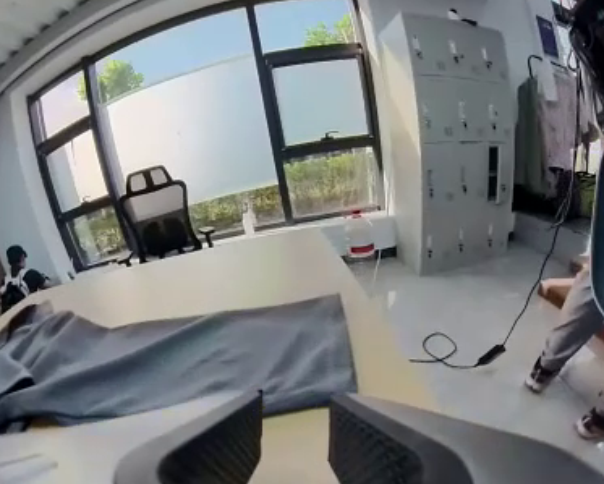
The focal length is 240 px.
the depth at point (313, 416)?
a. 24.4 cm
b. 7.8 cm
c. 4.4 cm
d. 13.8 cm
d
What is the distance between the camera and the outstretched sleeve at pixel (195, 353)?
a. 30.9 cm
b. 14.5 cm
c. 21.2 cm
c
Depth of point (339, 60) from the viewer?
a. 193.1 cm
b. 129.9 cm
a
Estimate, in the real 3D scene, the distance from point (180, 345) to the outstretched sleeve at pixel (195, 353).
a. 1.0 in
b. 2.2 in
a
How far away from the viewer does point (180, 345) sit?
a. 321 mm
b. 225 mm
b
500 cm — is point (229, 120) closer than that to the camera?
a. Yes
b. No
a
